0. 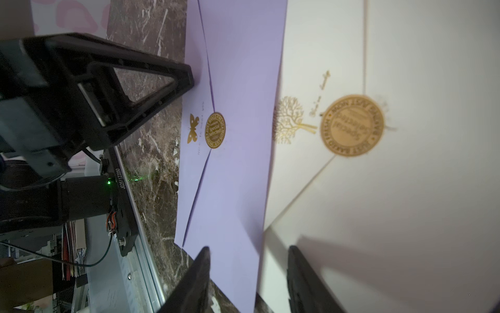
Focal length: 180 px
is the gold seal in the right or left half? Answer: Right
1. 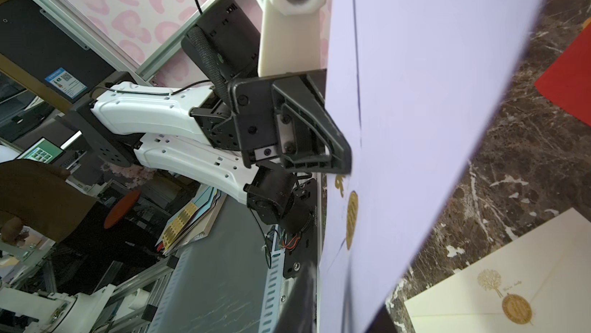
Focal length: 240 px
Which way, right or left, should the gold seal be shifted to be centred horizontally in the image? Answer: Left
